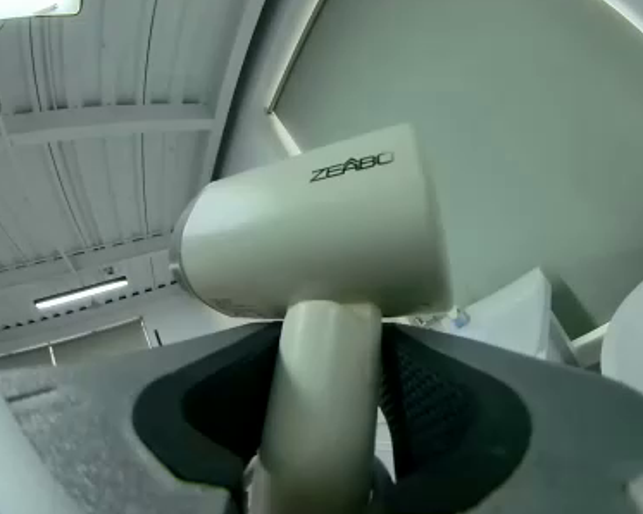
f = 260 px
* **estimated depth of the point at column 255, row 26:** 50.4 inches.
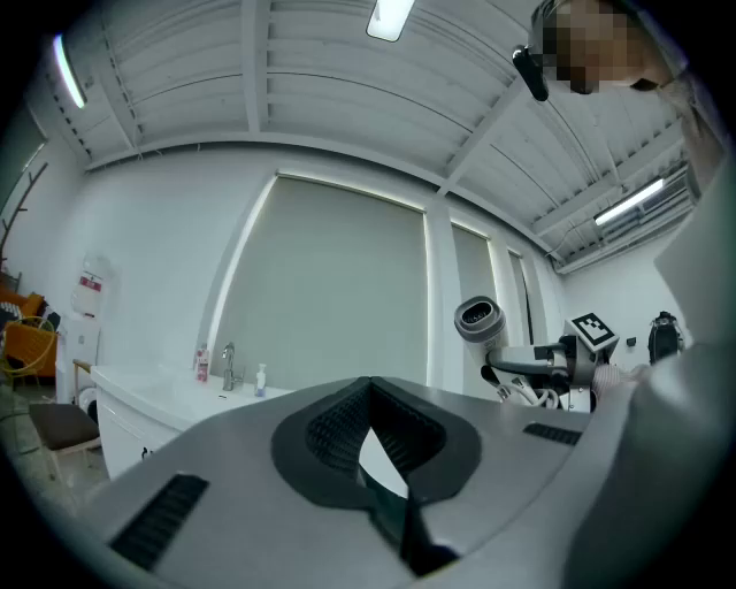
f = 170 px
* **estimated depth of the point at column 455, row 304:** 51.4 inches.
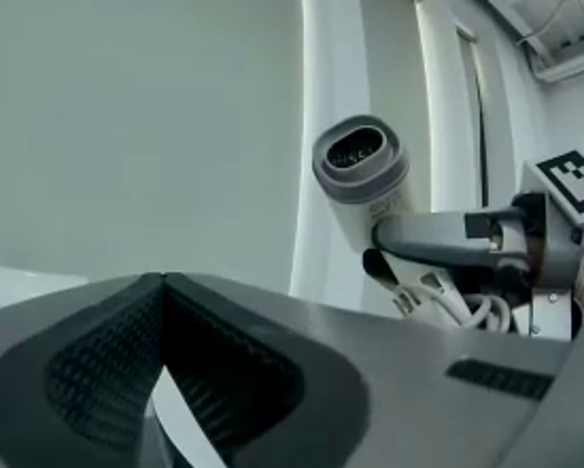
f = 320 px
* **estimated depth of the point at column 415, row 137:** 71.7 inches.
